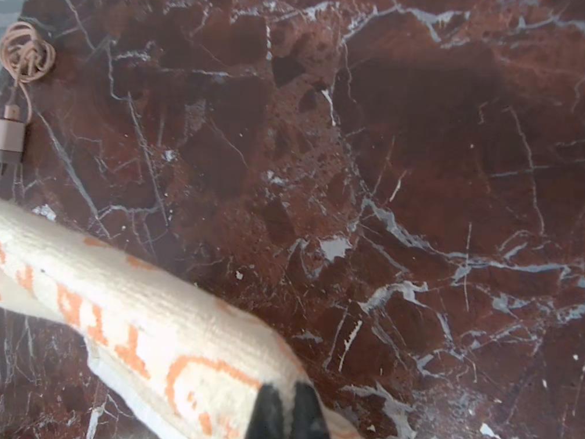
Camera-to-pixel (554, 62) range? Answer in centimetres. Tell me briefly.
Roughly 20.8 centimeters.
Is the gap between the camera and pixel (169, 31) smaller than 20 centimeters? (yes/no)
no
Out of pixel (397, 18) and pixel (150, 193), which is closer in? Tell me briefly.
Closer: pixel (397, 18)
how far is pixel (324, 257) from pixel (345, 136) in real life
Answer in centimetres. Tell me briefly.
My estimate is 7.7 centimeters.
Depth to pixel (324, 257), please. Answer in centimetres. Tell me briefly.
26.5 centimeters, roughly.
